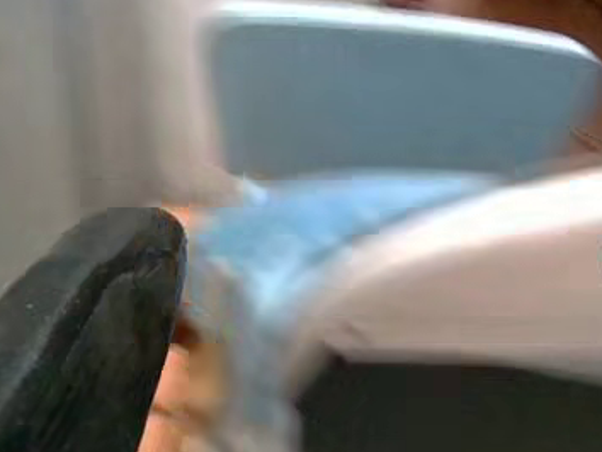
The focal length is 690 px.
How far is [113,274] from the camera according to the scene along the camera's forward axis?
0.077 m

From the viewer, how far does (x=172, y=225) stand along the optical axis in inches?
3.78

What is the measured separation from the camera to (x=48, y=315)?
6.7cm

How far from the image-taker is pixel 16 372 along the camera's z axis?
6.2cm

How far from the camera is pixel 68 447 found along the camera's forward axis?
6.8 centimetres

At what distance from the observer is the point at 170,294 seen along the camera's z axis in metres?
0.096

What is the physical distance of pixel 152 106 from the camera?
3.087 ft

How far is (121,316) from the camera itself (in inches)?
3.05
